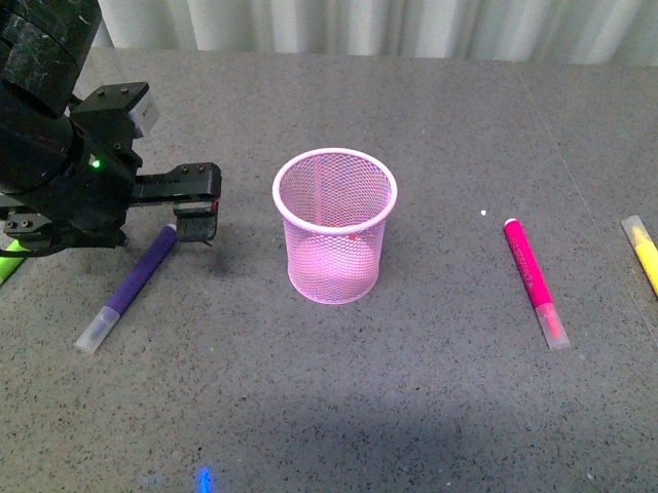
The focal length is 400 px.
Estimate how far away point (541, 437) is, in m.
0.279
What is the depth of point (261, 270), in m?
0.365
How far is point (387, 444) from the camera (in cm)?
27.5
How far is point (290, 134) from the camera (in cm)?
49.5
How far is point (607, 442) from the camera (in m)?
0.277
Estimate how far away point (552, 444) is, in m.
0.276
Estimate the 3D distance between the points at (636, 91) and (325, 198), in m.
0.523
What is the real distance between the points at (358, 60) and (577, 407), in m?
0.540
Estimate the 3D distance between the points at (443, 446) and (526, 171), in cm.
32.7
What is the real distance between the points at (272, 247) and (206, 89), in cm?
31.2
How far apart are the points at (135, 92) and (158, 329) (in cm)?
18.7
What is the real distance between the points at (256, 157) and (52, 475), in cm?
33.9
